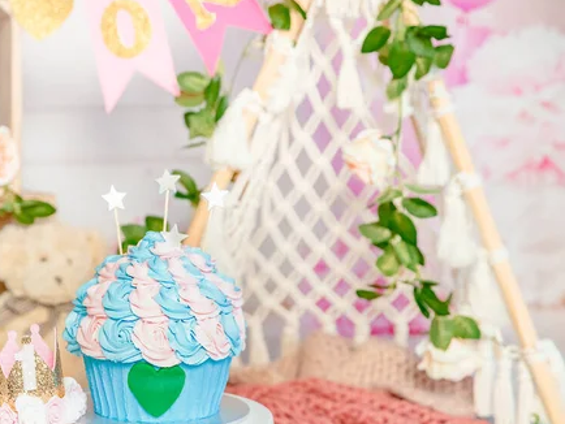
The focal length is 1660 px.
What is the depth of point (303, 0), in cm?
232.1
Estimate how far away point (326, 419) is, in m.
2.332
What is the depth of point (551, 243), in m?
3.125
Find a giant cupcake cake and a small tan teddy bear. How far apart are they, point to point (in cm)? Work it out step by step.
Giant cupcake cake: at (158, 333), depth ≈ 188.4 cm
Small tan teddy bear: at (33, 290), depth ≈ 249.2 cm
Offset in the image plane ≈ 19.7 cm
Depth offset = 249.2 - 188.4 = 60.8 cm
Total distance = sqrt(offset in the image plane^2 + depth offset^2) = sqrt(19.7^2 + 60.8^2) = 63.9 cm
